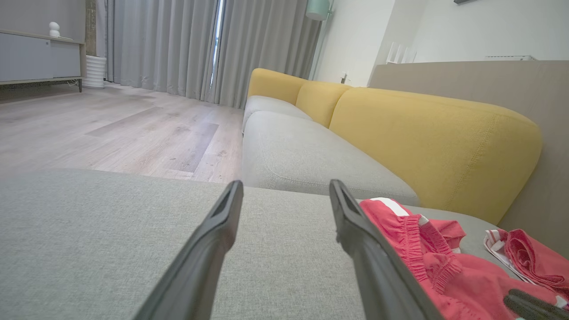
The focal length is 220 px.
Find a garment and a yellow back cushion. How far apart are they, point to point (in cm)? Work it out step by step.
Garment: at (467, 285), depth ≈ 23.4 cm
Yellow back cushion: at (459, 146), depth ≈ 68.2 cm
Offset in the image plane ≈ 41.1 cm
Depth offset = 68.2 − 23.4 = 44.8 cm
Straight-line distance = √(offset in the image plane² + depth offset²) = √(41.1² + 44.8²) = 60.8 cm
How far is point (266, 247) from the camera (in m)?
0.262
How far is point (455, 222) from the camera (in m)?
0.339
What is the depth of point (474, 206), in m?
0.699
